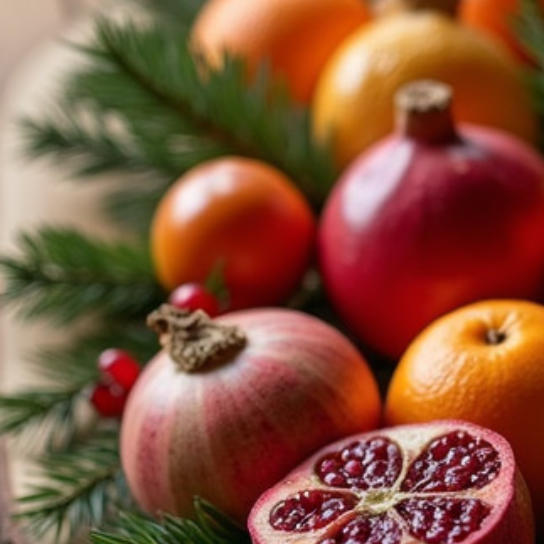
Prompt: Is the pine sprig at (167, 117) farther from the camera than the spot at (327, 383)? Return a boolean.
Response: True

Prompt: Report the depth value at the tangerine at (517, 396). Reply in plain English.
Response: It's 818 millimeters away.

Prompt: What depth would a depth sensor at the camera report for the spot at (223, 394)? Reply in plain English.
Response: Roughly 823 millimeters from the viewpoint.

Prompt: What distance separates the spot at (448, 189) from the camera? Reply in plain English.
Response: Roughly 883 millimeters.

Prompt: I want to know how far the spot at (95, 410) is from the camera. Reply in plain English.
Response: That's 916 millimeters.

